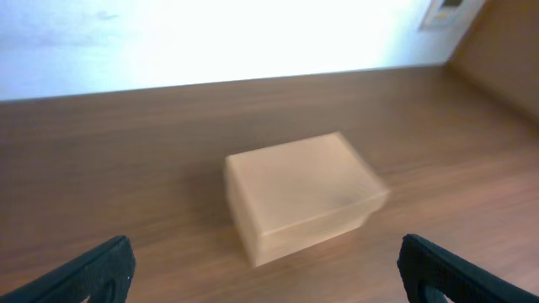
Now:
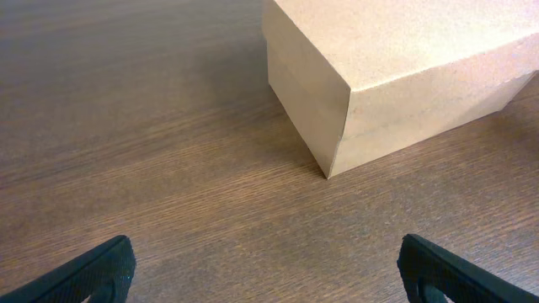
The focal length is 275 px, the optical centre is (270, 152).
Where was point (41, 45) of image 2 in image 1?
[68, 148]
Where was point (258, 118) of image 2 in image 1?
[218, 223]
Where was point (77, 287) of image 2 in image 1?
on the gripper
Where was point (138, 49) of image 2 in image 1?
[140, 159]
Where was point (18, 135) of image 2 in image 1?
[54, 223]
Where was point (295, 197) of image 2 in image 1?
[235, 279]
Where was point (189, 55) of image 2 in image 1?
[177, 169]
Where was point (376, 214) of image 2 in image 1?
[279, 291]
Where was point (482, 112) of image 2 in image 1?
[347, 230]
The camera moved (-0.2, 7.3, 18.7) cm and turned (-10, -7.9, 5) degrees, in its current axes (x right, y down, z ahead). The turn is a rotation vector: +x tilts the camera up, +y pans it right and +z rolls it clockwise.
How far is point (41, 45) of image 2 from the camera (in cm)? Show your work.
Match in image 1: (68, 148)
Lens distortion: small
Corrected for the turn = (68, 148) rotated by (10, 7.9, -5) degrees = (118, 117)
Disparity in x = 118 - 41 = 77 px
Pixels from centre = 118 - 270 = -152 px
Depth = (focal length · move right - pixels from centre · move ahead) / disparity = (275 · (-0.2) - (-152) · 18.7) / 77 = (-55 - (-2842.4)) / 77 = 2787.4 / 77 = 36.2 cm
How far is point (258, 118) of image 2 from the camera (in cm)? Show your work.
Match in image 1: (218, 223)
Lens distortion: small
Corrected for the turn = (218, 223) rotated by (10, 7.9, -5) degrees = (262, 175)
Disparity in y = 175 - 118 = 57 px
Pixels from centre = 175 - 152 = 23 px
Depth = (focal length · move down - pixels from centre · move ahead) / disparity = (275 · 7.3 - 23 · 18.7) / 57 = (2007.5 - 430.1) / 57 = 1577.4 / 57 = 27.7 cm
